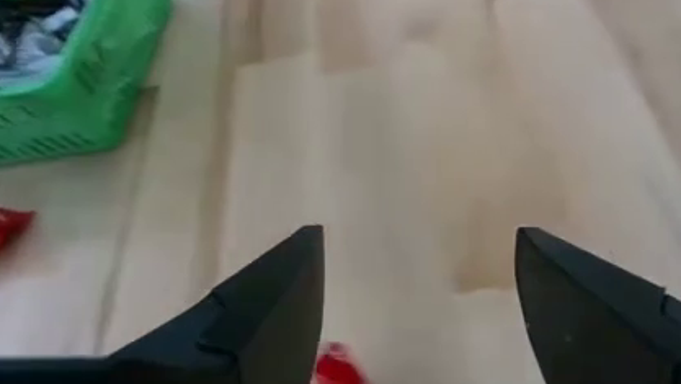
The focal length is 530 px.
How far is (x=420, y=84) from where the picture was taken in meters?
0.24

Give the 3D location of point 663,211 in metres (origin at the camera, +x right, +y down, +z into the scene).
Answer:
(0.112, 0.007, 0.176)

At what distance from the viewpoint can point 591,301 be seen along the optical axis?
74 millimetres

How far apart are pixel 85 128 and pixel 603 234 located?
22.0 cm

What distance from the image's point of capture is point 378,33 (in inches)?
10.43

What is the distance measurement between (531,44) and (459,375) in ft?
0.49

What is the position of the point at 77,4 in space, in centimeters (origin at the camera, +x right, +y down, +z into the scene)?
(-14.6, -10.5, 29.6)

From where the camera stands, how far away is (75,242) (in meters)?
0.24

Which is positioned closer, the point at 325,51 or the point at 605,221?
the point at 605,221

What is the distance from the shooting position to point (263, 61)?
0.902 ft

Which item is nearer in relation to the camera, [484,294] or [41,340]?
[484,294]

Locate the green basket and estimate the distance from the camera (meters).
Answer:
(26, 118), 0.233 meters

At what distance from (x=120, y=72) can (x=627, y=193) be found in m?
0.23

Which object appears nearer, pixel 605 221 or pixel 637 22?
pixel 605 221

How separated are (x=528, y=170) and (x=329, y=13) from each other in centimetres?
14.6

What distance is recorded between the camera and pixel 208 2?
31.9 centimetres

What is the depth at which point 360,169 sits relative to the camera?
0.22 meters

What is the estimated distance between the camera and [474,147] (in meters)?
0.21
